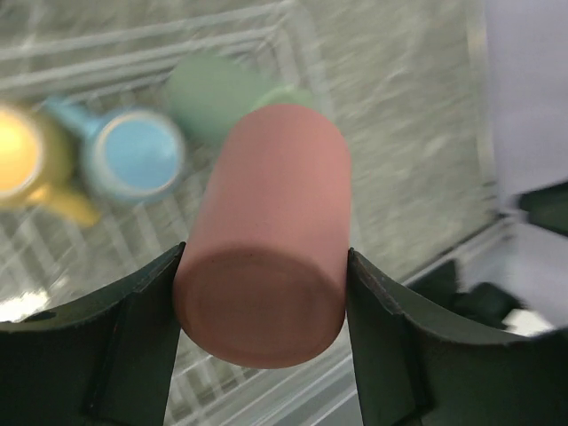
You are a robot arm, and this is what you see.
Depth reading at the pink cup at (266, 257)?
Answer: approx. 4.2 in
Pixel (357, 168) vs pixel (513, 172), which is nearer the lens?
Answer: pixel (357, 168)
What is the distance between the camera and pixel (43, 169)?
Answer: approx. 8.7 in
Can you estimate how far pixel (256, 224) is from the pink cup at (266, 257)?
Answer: approx. 0.5 in
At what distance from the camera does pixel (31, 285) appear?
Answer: approx. 12.7 in
